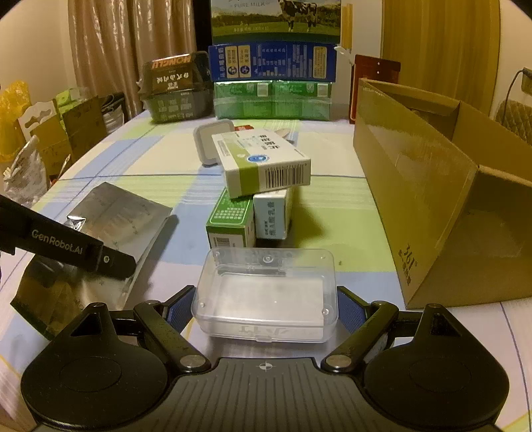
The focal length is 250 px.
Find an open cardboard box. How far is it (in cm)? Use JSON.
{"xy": [432, 186], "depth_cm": 14.6}
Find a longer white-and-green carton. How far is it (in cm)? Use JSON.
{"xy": [263, 163], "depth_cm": 19.1}
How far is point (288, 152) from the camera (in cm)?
20.9
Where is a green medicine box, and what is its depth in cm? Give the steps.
Location: (231, 222)
Edge pixels: (208, 219), (254, 218)
Size in the image = √((254 − 208)² + (219 − 218)²) = 46 px
Real size ≈ 3.6 cm
Distance = focal length × real size / size in the image = 250 × 3.6 / 46 = 19.6 cm
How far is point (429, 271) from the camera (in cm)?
14.6
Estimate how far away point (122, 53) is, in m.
1.118
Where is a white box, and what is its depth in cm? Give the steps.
Location: (273, 216)
Edge pixels: (270, 239), (273, 191)
Size in the image = √((273 − 270)² + (239 − 191)²) = 48 px
Real size ≈ 4.1 cm
Distance = focal length × real size / size in the image = 250 × 4.1 / 48 = 21.4 cm
